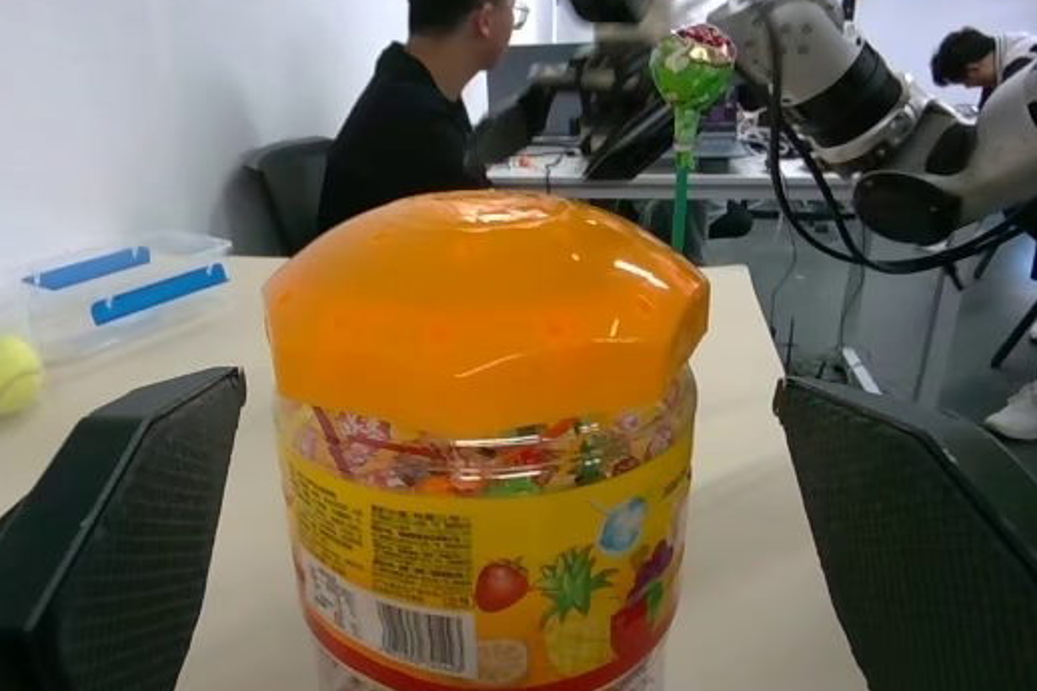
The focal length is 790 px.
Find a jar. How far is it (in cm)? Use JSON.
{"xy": [483, 351], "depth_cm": 18.4}
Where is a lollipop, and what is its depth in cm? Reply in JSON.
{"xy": [691, 63], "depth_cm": 22.5}
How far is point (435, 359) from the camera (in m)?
0.19
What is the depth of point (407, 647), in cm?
21.0
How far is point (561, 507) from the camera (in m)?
0.19
